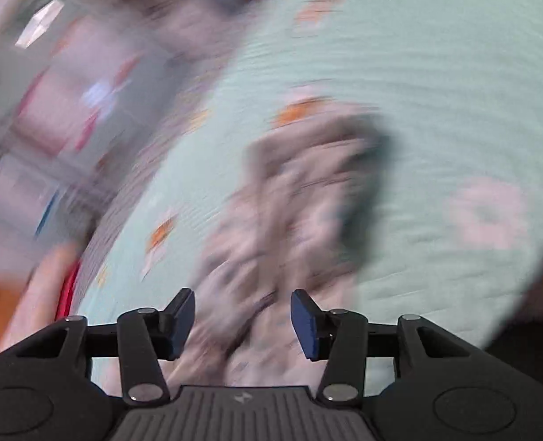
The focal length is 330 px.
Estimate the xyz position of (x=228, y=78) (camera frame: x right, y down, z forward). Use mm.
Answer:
(-123, -423, 920)

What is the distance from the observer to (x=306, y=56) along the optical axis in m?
0.536

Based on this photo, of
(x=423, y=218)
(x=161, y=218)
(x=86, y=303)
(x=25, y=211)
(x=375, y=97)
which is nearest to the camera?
(x=423, y=218)

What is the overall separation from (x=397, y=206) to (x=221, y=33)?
248.1 centimetres

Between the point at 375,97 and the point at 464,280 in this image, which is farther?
the point at 375,97

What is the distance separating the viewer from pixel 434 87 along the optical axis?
26.9cm

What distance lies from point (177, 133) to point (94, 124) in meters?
1.540

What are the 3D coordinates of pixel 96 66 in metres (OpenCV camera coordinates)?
(-1.283, -1.154, 2.030)

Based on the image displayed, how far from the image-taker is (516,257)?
0.158m

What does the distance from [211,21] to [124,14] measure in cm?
67.1

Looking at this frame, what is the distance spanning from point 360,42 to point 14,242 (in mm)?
2987

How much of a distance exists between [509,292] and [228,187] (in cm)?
43.5

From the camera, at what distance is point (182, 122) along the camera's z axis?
112.0 centimetres

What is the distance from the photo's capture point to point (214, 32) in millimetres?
2209

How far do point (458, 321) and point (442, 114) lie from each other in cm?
17.4

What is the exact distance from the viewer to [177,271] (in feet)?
1.716

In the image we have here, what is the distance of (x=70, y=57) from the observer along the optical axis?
1.912 metres

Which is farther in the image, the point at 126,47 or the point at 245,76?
the point at 126,47

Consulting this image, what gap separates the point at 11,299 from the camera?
1552 mm

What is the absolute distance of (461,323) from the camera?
0.169 metres

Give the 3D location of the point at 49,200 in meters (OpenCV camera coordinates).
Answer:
(-1.800, -0.158, 2.261)

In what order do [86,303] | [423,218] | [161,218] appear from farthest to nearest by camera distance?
[86,303] → [161,218] → [423,218]
